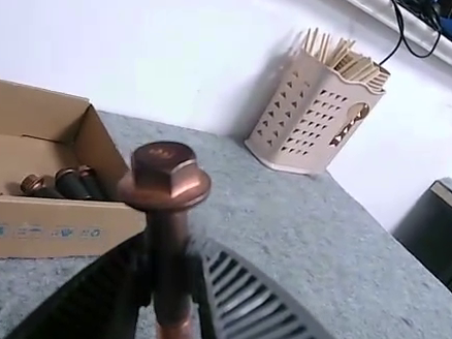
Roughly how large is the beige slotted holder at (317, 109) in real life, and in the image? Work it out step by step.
Actual span ≈ 15.7 cm
Edge pixels: (283, 171), (339, 75)
Span in pixels = sqrt((339 - 283)^2 + (171 - 75)^2) = 111 px
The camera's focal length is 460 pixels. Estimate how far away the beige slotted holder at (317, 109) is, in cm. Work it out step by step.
Depth = focal length * actual span / span in pixels = 460 * 15.7 / 111 = 65.1 cm
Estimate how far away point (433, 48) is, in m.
0.788
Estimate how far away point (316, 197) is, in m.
0.665
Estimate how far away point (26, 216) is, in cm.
29.1
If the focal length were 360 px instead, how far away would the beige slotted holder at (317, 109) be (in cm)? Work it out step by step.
Depth = focal length * actual span / span in pixels = 360 * 15.7 / 111 = 50.9 cm
